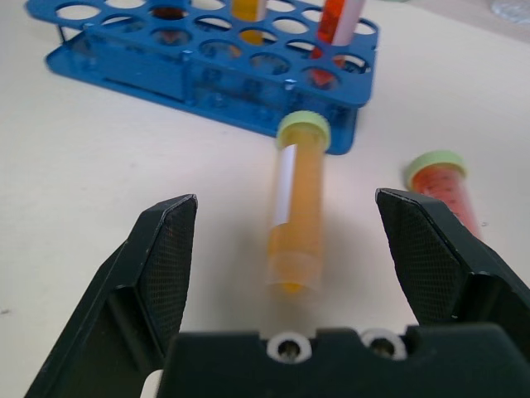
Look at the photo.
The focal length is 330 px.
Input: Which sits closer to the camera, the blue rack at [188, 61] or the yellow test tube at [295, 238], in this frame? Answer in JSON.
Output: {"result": "yellow test tube"}
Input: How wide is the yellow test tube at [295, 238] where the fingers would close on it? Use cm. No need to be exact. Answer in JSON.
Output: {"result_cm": 2}
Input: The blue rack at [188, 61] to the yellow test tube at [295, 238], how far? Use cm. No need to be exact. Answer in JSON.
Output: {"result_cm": 14}
